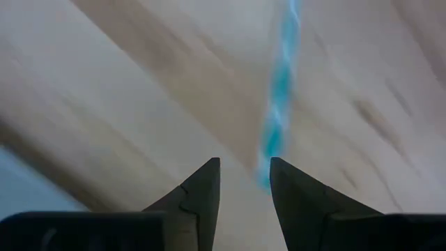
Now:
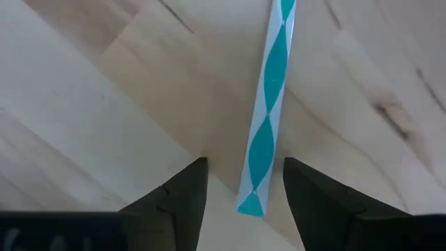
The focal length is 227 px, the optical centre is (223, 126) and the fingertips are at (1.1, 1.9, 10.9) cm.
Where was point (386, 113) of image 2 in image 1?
[368, 116]
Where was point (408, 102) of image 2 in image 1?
[382, 108]
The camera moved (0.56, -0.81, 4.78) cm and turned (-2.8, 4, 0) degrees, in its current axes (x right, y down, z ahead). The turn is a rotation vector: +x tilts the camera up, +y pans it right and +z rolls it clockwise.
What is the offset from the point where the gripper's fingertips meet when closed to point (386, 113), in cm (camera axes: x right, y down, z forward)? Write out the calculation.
Match in image 1: (368, 116)
Lens distortion: small
Without the rotation = (368, 116) rotated by (2.8, -4, 0) degrees = (347, 105)
Shift in x = 347 - 386 = -39 px
Pixels from centre = 347 - 223 = 124 px
Depth = (focal length * move right - pixels from centre * move ahead) / shift = (227 * 0.56 - 124 * 4.78) / (-39) = (127.12 - 592.72) / (-39) = -465.6 / (-39) = 11.9 cm
Right of the camera ~ 8.7 cm
Down from the camera ~ -0.7 cm
From the fingertips = (right, down, depth) - fingertips = (8.7, -0.7, 11.9) - (1.1, 1.9, 10.9) = (7.6, -2.6, 1.0) cm
Between the fingers? no
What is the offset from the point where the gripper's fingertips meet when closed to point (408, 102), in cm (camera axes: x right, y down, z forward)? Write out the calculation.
Match in image 1: (382, 108)
Lens distortion: small
Without the rotation = (382, 108) rotated by (2.8, -4, 0) degrees = (360, 98)
Shift in x = 360 - 408 = -48 px
Pixels from centre = 360 - 223 = 137 px
Depth = (focal length * move right - pixels from centre * move ahead) / shift = (227 * 0.56 - 137 * 4.78) / (-48) = (127.12 - 654.86) / (-48) = -527.74 / (-48) = 11.0 cm
Right of the camera = (x - centre x) * depth / focal length = (408 - 223) * 11.0 / 227 = 9.0 cm
Down from the camera = (y - centre y) * depth / focal length = (102 - 126) * 11.0 / 227 = -1.2 cm
From the fingertips = (right, down, depth) - fingertips = (9.0, -1.2, 11.0) - (1.1, 1.9, 10.9) = (7.9, -3.1, 0.1) cm
Between the fingers? no
